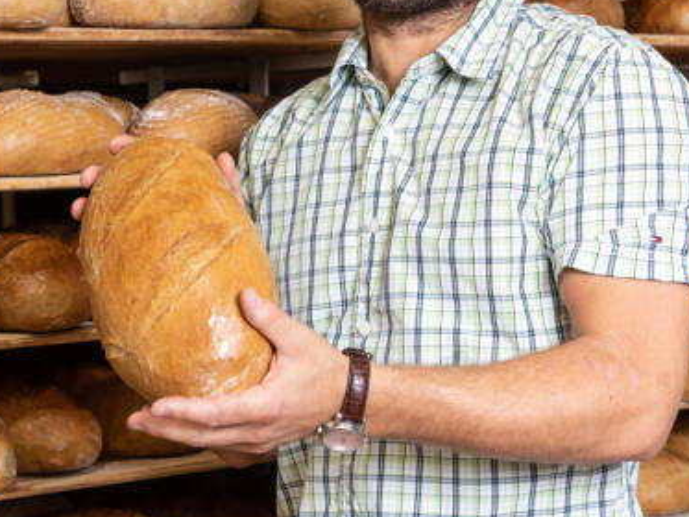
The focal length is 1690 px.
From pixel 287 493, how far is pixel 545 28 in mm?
623

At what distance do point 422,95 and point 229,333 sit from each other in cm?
49

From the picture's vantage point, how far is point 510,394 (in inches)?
62.6

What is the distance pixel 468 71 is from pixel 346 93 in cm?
20

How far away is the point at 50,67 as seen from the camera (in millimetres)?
3461

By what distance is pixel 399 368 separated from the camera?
1.55m

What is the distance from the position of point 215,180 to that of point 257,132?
0.36 m

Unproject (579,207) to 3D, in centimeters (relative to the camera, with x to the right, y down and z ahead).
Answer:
(24, -5, 175)

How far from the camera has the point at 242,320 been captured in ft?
5.26

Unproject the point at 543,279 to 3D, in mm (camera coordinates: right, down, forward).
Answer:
(210, 22, 1823)

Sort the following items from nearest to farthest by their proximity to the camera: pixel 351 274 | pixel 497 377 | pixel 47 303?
1. pixel 497 377
2. pixel 351 274
3. pixel 47 303

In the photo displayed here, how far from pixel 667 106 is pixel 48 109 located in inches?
52.0

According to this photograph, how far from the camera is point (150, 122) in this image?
113 inches

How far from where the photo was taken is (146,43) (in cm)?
285

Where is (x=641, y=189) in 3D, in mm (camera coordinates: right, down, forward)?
(296, -70, 1727)

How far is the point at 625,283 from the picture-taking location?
66.3 inches

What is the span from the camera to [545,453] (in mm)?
1623

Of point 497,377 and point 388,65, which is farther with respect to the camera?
point 388,65

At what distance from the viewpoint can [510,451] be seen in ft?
5.29

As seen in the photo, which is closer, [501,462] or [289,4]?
[501,462]

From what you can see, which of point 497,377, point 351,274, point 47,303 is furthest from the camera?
point 47,303

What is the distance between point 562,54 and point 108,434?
1373 millimetres

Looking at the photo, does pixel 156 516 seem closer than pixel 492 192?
No
